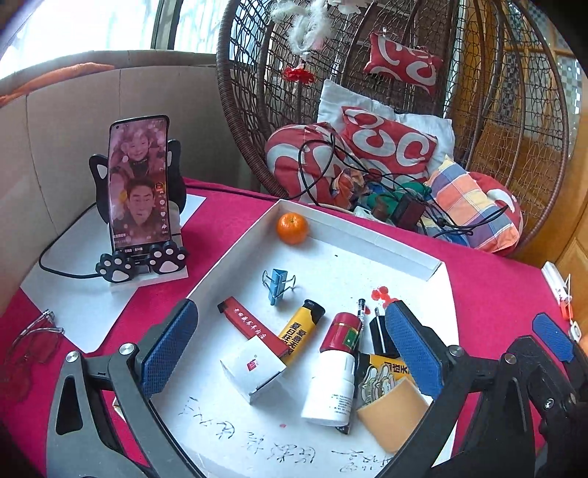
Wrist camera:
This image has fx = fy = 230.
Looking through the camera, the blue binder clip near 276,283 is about 21.3 cm away.
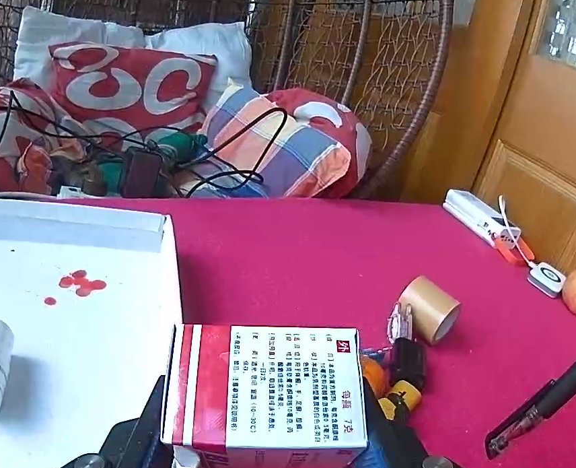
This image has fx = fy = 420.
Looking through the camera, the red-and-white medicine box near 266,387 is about 9.3 cm away.
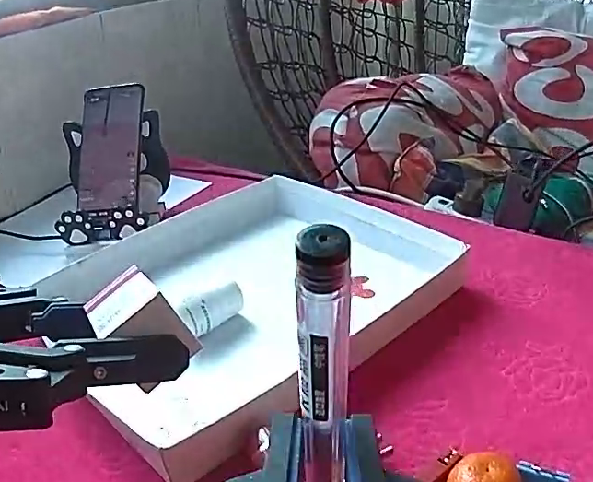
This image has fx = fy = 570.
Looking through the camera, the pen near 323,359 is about 9.0 cm away.
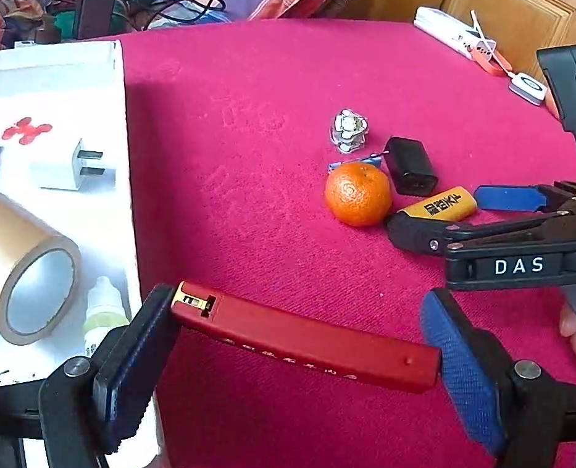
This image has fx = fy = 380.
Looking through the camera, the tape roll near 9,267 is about 10.9 cm away.
